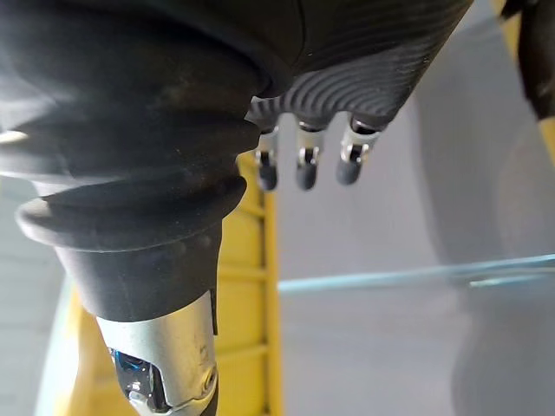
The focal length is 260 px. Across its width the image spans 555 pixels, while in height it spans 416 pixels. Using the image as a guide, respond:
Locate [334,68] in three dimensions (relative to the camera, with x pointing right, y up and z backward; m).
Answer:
(0.019, 0.044, -0.077)

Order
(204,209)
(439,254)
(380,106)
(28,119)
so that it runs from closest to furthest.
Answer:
(28,119), (204,209), (380,106), (439,254)

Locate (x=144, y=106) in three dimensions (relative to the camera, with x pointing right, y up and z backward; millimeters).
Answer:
(-24, 21, -49)

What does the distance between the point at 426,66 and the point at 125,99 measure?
85 mm

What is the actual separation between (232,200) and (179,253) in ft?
0.073

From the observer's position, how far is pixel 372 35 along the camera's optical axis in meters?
0.066

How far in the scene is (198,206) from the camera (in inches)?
2.69

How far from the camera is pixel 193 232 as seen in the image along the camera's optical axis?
72mm

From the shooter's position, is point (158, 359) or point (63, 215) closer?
point (63, 215)

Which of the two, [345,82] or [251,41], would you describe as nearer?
[251,41]

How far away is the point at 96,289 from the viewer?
0.250 ft

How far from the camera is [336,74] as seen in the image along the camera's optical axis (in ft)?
0.262

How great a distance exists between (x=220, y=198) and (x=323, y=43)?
47mm

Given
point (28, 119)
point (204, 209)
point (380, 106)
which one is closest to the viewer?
point (28, 119)

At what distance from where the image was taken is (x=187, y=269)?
8.1cm

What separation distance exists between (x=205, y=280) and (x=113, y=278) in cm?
2.7

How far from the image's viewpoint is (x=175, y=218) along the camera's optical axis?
0.066 metres

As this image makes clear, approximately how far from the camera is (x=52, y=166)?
0.051m

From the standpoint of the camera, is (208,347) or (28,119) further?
(208,347)

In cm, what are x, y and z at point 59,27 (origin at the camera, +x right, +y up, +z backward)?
(-2.9, 2.7, -3.6)

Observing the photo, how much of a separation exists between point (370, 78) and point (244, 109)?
0.145ft

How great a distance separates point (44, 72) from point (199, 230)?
1.74 inches

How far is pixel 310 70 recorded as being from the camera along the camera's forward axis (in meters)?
0.076
